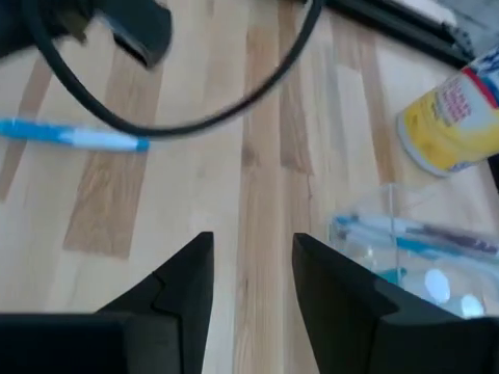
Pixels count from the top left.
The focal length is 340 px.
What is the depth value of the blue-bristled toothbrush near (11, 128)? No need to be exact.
25 cm

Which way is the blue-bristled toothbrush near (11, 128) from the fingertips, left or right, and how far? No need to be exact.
17 cm to the left

